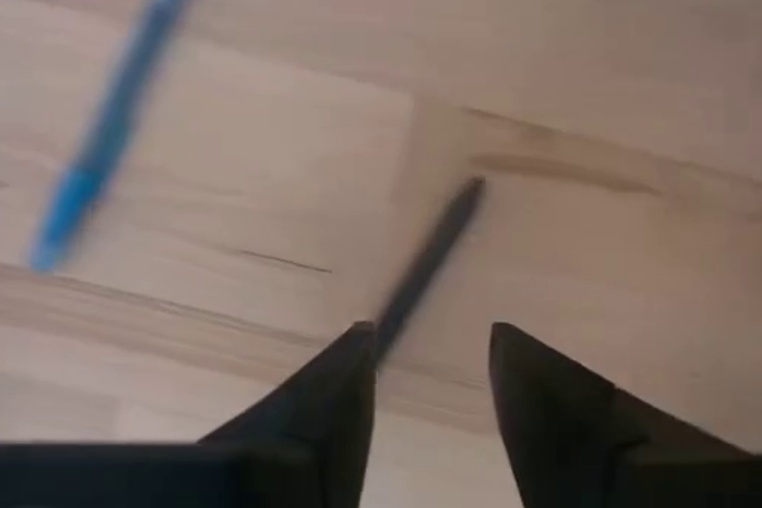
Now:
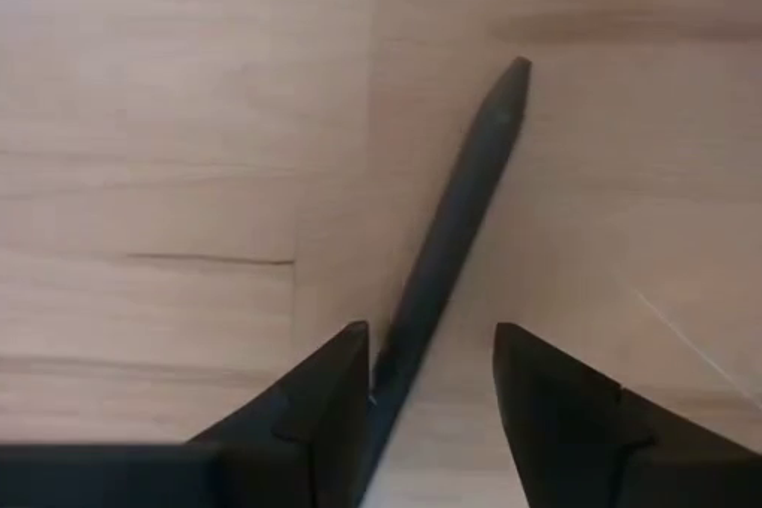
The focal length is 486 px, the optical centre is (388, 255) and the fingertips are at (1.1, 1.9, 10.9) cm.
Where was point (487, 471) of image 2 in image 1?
[456, 428]
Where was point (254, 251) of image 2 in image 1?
[309, 261]
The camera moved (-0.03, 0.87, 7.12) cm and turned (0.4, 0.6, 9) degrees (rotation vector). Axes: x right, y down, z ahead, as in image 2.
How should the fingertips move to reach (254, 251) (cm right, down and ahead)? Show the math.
Same point in image 1: (309, 261)
Lens distortion: small
With the camera's turn undone = (309, 261) rotated by (-0.4, -0.6, -9) degrees = (306, 277)
Disparity in x = 306 - 254 = 52 px
Pixels from centre = 306 - 388 = -82 px
Depth = (focal length × move right - pixels from centre × move ahead) / disparity = (486 × (-0.03) - (-82) × 7.12) / 52 = (-14.58 - (-583.84)) / 52 = 569.26 / 52 = 10.9 cm
Right of the camera = (x - centre x) × depth / focal length = (254 - 388) × 10.9 / 486 = -3.0 cm
Down from the camera = (y - centre y) × depth / focal length = (251 - 255) × 10.9 / 486 = -0.1 cm
From the fingertips = (right, down, depth) - fingertips = (-3.0, -0.1, 10.9) - (1.1, 1.9, 10.9) = (-4.1, -2.0, 0.0) cm
If I closed now, would that point be between the fingertips? no
